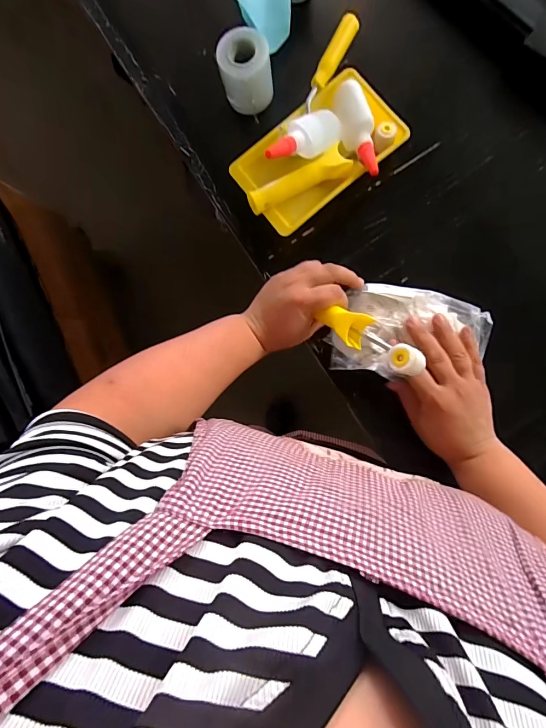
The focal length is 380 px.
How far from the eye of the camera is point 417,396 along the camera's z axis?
1.364 ft

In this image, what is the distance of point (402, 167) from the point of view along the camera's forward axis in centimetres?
50.1

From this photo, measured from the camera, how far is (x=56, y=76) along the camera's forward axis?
4.936 ft

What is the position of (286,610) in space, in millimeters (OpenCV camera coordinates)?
(6, 105, 161)

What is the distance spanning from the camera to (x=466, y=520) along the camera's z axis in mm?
252

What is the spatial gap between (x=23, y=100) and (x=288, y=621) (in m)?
2.07

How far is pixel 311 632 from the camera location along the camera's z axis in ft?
0.51

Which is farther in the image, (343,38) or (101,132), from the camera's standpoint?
(101,132)

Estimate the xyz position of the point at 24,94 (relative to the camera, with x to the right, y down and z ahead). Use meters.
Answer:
(-1.002, -1.084, 1.515)

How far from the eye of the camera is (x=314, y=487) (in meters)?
0.24

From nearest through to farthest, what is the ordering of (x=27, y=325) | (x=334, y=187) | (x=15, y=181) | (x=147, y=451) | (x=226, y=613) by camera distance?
(x=226, y=613) < (x=147, y=451) < (x=334, y=187) < (x=27, y=325) < (x=15, y=181)

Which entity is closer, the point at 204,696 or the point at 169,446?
the point at 204,696

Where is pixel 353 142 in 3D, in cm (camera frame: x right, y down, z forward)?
(10.2, -28.0, 47.6)

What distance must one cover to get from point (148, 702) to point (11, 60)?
2.08 m

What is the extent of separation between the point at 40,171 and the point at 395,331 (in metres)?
1.83

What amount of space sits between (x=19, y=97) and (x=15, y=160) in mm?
236

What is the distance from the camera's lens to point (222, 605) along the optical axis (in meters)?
0.16

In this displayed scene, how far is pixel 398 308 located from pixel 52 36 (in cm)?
185.6

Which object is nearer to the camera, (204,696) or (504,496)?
(204,696)

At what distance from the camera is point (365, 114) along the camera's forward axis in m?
0.46

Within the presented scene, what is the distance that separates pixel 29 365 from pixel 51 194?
3.970 feet

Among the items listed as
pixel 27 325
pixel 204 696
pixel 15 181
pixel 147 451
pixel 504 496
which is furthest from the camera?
pixel 15 181

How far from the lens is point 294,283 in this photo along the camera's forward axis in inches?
16.40
